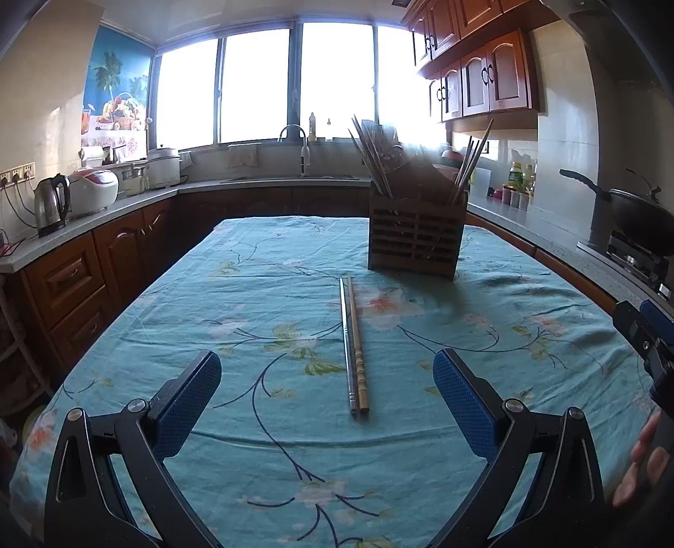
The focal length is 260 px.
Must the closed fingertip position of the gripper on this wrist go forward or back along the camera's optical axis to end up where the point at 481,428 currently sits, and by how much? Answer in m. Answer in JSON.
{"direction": "back", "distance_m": 0.070}

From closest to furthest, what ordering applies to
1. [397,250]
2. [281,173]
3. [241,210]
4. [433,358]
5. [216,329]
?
[433,358] < [216,329] < [397,250] < [241,210] < [281,173]

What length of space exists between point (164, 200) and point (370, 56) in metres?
1.90

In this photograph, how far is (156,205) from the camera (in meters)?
1.11

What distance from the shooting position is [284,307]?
29.6cm

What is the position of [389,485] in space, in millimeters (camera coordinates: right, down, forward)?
(39, 123, 113)

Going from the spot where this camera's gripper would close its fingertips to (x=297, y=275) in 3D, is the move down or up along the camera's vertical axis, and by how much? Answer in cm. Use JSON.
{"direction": "up", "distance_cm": 3.7}

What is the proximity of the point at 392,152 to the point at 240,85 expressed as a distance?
136.6 cm

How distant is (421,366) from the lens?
209mm

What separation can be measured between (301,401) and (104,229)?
1.06 metres

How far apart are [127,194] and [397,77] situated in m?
2.21

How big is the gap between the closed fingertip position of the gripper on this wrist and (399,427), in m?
0.09

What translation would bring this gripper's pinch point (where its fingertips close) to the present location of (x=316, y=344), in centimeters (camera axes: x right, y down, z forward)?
(-0.7, 2.8, 10.6)

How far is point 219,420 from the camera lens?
0.504 feet

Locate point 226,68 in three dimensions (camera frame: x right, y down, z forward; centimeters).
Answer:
(-82.3, -175.2, 154.4)

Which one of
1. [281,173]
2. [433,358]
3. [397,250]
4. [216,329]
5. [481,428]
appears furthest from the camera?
[281,173]

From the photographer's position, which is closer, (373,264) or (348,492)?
(348,492)

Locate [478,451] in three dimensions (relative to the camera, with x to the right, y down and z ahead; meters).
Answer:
(0.050, 0.056, 0.059)

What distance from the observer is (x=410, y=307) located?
299mm

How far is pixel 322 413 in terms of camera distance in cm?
16.6

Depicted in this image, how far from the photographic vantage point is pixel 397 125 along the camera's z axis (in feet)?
5.38

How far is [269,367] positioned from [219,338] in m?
0.07

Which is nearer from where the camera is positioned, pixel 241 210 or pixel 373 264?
pixel 373 264

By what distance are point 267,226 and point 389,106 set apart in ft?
5.89

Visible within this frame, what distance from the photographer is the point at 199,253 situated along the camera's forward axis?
0.45m

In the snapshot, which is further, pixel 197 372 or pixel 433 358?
pixel 433 358

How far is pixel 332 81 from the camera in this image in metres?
1.64
